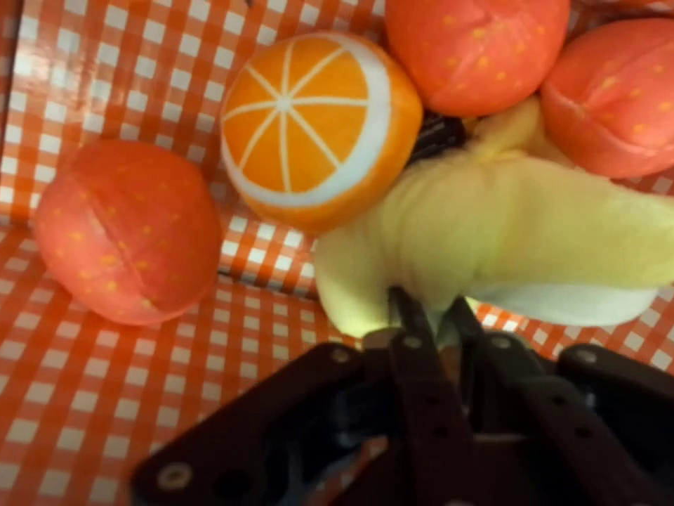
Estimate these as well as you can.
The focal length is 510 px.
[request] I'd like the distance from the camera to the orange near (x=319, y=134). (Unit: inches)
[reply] ~5.2 in
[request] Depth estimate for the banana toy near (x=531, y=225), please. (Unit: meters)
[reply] ~0.146 m
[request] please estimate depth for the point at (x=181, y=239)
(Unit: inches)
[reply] ~5.5 in
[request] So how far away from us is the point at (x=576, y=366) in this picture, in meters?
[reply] ~0.118 m
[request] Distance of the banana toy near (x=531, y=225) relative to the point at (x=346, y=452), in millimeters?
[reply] ~80 mm
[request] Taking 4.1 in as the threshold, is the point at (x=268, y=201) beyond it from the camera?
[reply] Yes
